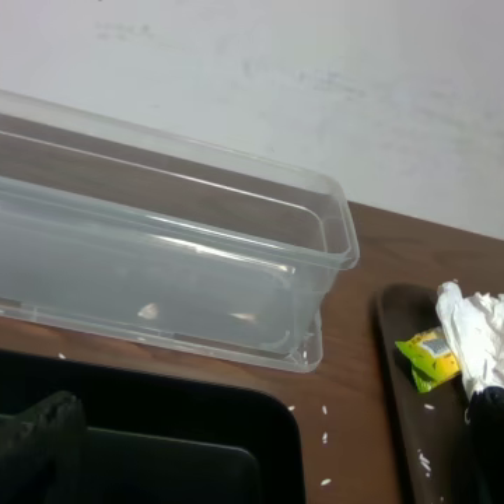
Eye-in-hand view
Is the white tissue paper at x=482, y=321 on the gripper's right or left side?
=> That's right.
Determine the axial distance between the fingertips and the white tissue paper.
=> About 23.5 cm along the axis.
